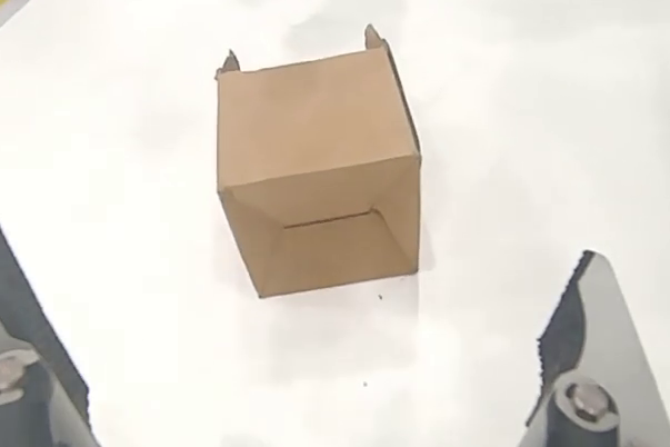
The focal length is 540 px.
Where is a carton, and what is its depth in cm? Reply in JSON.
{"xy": [316, 170], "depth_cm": 20.4}
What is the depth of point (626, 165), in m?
0.287
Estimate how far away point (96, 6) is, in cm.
50.1
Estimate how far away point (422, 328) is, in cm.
24.3
